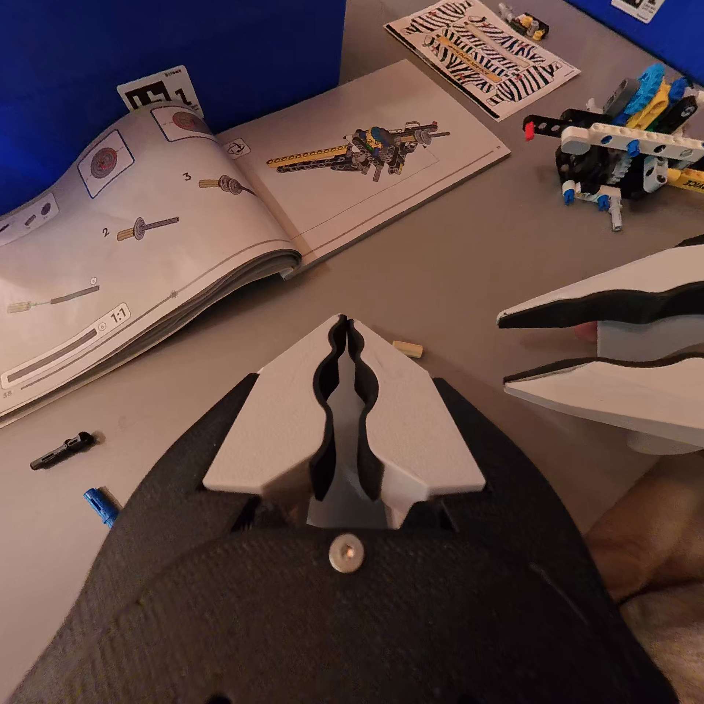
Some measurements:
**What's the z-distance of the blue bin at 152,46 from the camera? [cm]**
15.6 centimeters.

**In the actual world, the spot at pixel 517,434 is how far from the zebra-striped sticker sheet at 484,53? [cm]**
32.8 centimeters.

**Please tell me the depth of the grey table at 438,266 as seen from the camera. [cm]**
18.9 centimeters.

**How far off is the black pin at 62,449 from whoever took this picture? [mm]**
137 millimeters.

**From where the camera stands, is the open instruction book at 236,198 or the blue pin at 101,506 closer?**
The blue pin.

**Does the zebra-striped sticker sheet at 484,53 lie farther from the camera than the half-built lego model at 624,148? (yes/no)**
Yes.

